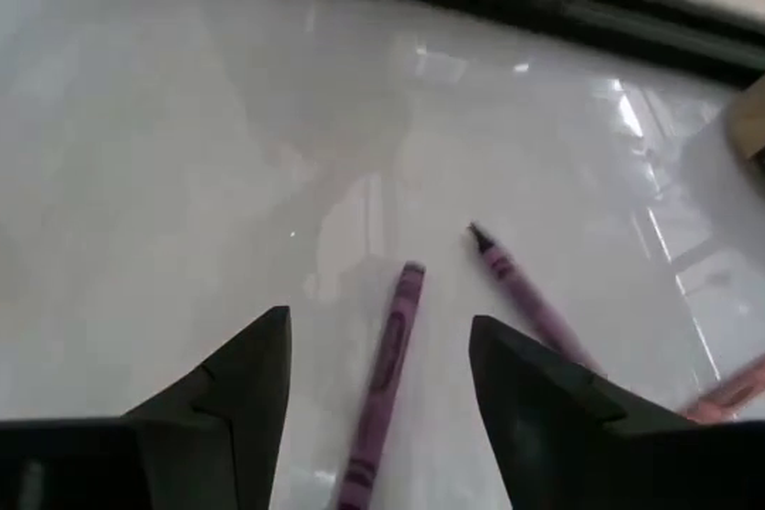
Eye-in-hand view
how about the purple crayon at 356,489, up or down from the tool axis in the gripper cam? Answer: Move the hand down.
